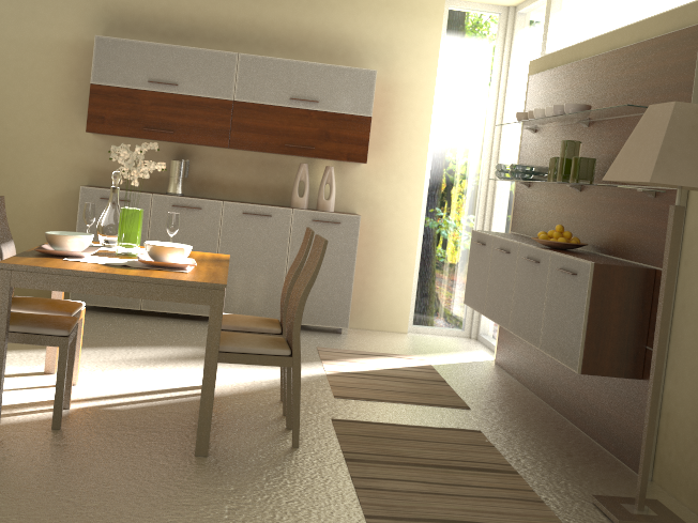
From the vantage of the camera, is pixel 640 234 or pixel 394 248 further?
pixel 394 248

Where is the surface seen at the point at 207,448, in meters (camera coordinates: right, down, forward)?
(-0.64, 0.84, 4.33)

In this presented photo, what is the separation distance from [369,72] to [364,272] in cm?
175

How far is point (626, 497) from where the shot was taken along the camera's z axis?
4.31 m

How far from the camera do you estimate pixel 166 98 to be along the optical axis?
770 cm

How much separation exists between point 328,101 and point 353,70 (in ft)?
1.10

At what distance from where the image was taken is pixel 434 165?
8.47m

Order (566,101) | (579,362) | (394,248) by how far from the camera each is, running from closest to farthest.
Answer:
(579,362) → (566,101) → (394,248)

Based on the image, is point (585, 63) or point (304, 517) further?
point (585, 63)

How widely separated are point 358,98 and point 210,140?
1.27 meters

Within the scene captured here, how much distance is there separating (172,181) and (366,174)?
5.49ft

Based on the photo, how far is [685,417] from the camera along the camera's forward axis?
4.46m

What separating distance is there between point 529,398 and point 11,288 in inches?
139

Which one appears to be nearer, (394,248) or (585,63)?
(585,63)

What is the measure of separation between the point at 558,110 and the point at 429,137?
8.58 feet

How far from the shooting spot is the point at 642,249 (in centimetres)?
498

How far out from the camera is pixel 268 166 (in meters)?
8.19

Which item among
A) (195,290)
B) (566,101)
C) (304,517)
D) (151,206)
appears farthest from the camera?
(151,206)

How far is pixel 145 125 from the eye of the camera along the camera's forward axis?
770 centimetres

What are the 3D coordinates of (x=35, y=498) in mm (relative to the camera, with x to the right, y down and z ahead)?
(-1173, 889, 3597)

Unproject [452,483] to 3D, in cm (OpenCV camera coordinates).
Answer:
(47, 100, 433)

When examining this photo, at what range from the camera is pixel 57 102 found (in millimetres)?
7928

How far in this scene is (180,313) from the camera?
8.19 meters
